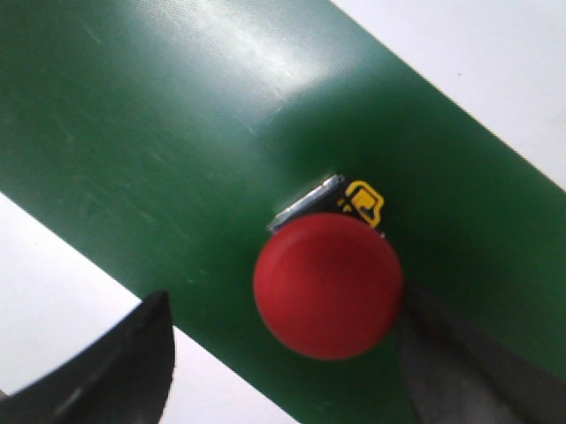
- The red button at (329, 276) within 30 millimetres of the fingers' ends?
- yep
